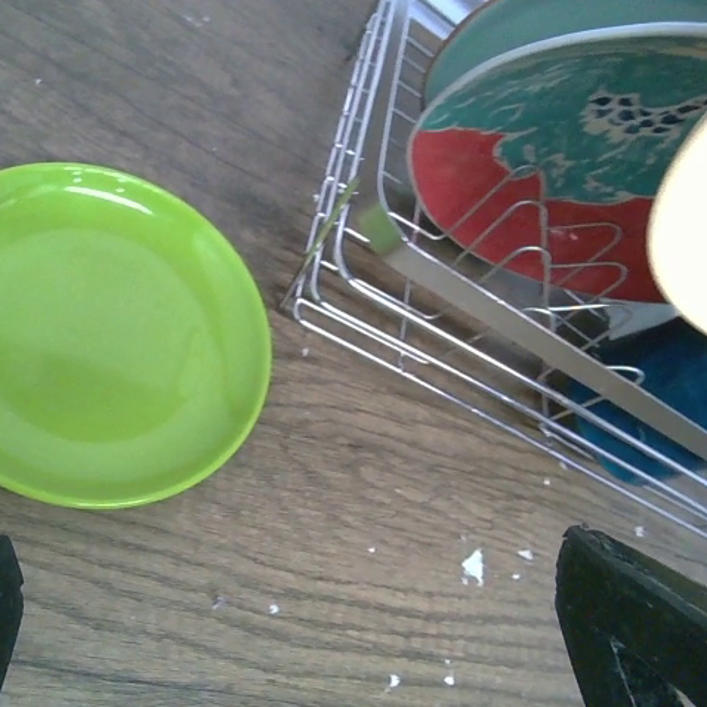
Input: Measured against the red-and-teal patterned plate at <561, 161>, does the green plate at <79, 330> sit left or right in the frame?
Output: left
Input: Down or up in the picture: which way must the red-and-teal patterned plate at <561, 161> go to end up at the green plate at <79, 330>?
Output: down
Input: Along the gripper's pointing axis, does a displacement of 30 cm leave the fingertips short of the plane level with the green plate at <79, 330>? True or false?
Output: False.
